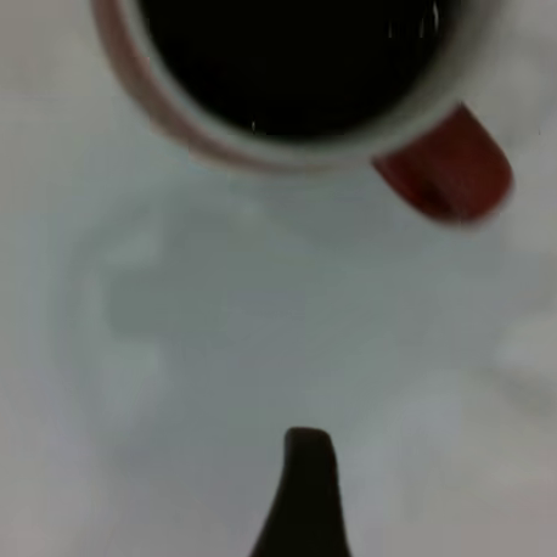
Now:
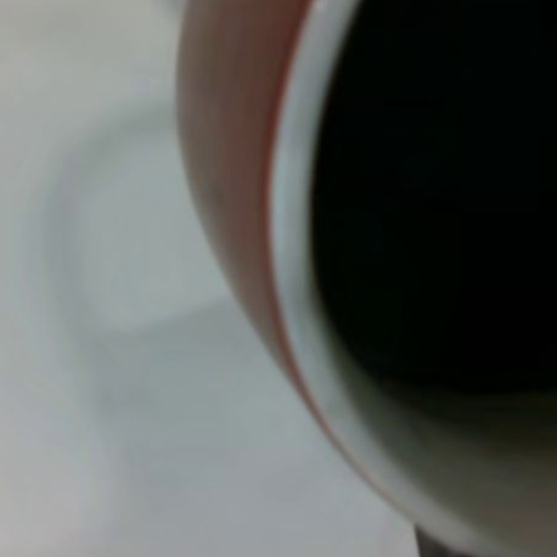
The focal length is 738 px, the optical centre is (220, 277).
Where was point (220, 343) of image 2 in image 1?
[74, 96]
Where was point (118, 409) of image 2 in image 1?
[29, 176]
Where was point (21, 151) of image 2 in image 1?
out of view
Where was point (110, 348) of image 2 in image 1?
[0, 130]
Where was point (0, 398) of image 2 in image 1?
out of view
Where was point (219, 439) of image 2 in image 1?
[110, 172]
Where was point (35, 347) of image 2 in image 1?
out of view
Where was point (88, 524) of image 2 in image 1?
[51, 276]
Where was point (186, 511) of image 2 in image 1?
[115, 238]
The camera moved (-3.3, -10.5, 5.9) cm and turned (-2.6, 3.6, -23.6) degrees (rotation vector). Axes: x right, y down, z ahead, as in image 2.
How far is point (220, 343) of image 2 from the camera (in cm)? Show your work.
Match in image 1: (74, 96)
Lens distortion: small
Without the rotation = (74, 96) rotated by (2.6, -3.6, 23.6) degrees = (118, 5)
Disparity in y = 5 − 343 = -338 px
Pixels from centre = 5 − 277 = -272 px
Depth = (focal length × move down − pixels from centre × move ahead) ÷ disparity = (738 × (-10.5) − (-272) × 5.9) ÷ (-338) = (-7749 − (-1604.8)) ÷ (-338) = -6144.2 ÷ (-338) = 18.2 cm
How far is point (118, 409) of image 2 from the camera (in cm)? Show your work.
Match in image 1: (29, 176)
Lens distortion: small
Without the rotation = (29, 176) rotated by (2.6, -3.6, 23.6) degrees = (43, 61)
Disparity in y = 61 − 409 = -348 px
Pixels from centre = 61 − 277 = -216 px
Depth = (focal length × move down − pixels from centre × move ahead) ÷ disparity = (738 × (-10.5) − (-216) × 5.9) ÷ (-348) = (-7749 − (-1274.4)) ÷ (-348) = -6474.6 ÷ (-348) = 18.6 cm
